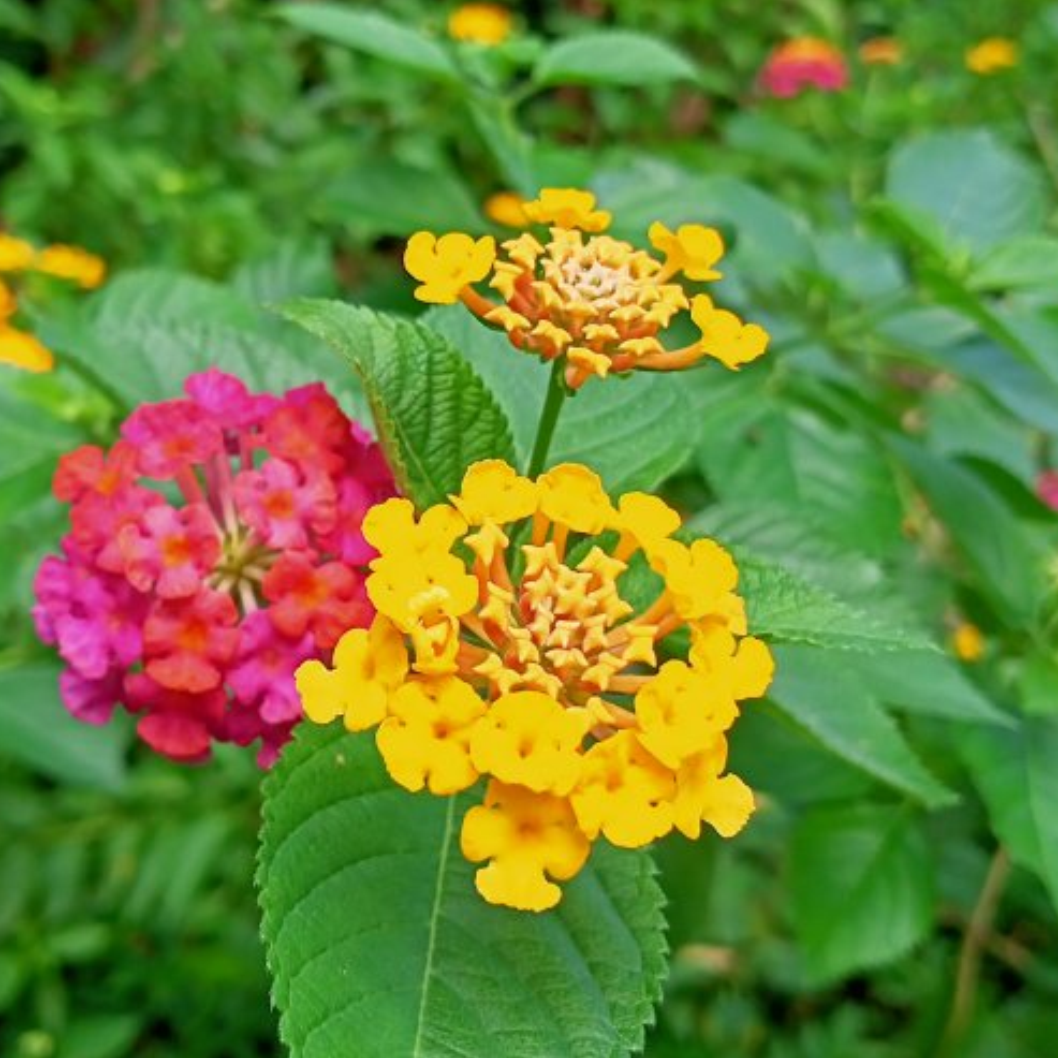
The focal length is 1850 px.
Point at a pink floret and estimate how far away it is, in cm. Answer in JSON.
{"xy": [211, 561], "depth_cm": 15.4}
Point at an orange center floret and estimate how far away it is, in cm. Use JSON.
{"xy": [548, 672], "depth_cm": 12.8}
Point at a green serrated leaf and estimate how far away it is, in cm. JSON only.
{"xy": [436, 1011], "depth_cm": 12.6}
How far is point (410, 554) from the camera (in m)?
0.128
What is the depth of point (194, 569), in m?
0.150
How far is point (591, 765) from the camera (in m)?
0.121
